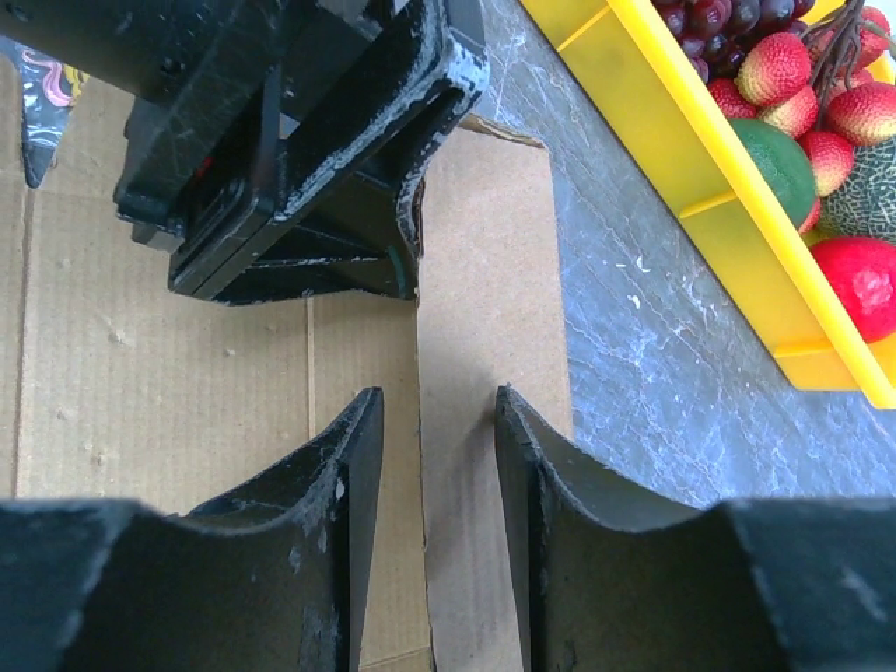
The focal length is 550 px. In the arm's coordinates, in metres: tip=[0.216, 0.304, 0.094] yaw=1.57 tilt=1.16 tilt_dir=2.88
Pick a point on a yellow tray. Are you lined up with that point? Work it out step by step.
Yellow tray: at (618, 48)
Where the gripper would land if it went straight down: (437, 403)
Error right in the image ≈ 0.131 m
Error up in the image ≈ 0.190 m
Image right, in the arm's axes = (cos(yaw), sin(yaw)) = (cos(1.57), sin(1.57)) = (0.001, 1.000)
Image up, in the arm's axes = (-sin(yaw), cos(yaw)) = (-1.000, 0.001)
Move = error right × image right + error up × image up = 0.131 × (0.001, 1.000) + 0.190 × (-1.000, 0.001) = (-0.190, 0.131) m
New position = tip + move = (0.216, 0.304) + (-0.190, 0.131) = (0.026, 0.435) m
Length of the move = √((-0.190)² + 0.131²) = 0.231 m
Lined up (within 0.02 m)? 0.231 ≥ 0.02, so no
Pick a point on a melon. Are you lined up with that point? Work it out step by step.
Melon: at (860, 209)
Where the gripper would land if it went straight down: (437, 403)
Error right in the image ≈ 0.355 m
Error up in the image ≈ 0.146 m
Image right, in the arm's axes = (cos(yaw), sin(yaw)) = (cos(1.57), sin(1.57)) = (0.001, 1.000)
Image up, in the arm's axes = (-sin(yaw), cos(yaw)) = (-1.000, 0.001)
Move = error right × image right + error up × image up = 0.355 × (0.001, 1.000) + 0.146 × (-1.000, 0.001) = (-0.146, 0.355) m
New position = tip + move = (0.216, 0.304) + (-0.146, 0.355) = (0.070, 0.659) m
Length of the move = √((-0.146)² + 0.355²) = 0.384 m
Lined up (within 0.02 m)? 0.384 ≥ 0.02, so no
